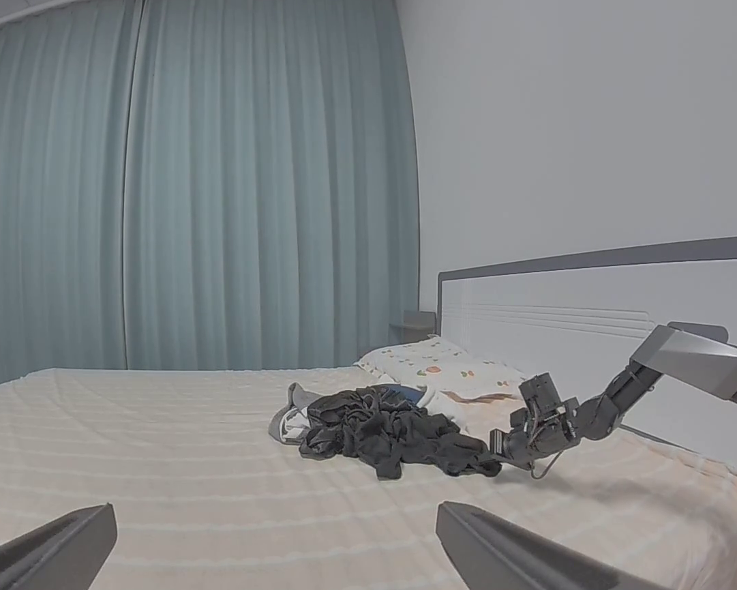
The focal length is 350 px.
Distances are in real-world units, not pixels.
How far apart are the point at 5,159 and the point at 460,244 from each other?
8.895 ft

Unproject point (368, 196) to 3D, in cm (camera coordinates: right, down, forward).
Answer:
(1.1, -57.0, 207.9)

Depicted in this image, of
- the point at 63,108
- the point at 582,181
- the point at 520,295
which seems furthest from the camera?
the point at 63,108

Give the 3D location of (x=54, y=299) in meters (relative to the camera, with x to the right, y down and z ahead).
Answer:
(-1.766, -0.025, 1.511)

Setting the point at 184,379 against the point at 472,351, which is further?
the point at 472,351

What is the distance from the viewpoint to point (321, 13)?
202.5cm

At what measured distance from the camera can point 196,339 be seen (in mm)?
1766

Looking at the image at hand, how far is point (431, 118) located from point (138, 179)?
1.667 meters

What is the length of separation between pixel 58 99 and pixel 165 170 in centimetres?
94.2

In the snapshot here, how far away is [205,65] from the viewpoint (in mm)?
1805

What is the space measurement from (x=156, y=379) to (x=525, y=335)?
1418mm

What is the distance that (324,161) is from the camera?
2.000 meters

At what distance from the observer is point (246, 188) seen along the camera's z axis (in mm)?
1865

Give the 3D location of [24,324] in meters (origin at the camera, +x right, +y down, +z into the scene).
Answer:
(-1.991, 0.120, 1.443)

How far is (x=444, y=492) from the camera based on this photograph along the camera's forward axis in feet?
1.851

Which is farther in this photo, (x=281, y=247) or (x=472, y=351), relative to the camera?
(x=281, y=247)

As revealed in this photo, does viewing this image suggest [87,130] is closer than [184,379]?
No

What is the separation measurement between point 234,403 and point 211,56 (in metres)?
2.051

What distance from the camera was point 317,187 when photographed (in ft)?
6.507

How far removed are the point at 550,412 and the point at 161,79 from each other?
2.414 metres

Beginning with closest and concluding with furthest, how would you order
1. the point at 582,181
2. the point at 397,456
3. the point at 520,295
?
1. the point at 397,456
2. the point at 582,181
3. the point at 520,295

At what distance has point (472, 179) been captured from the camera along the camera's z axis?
1.586 meters

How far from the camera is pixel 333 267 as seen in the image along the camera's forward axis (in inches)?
78.80
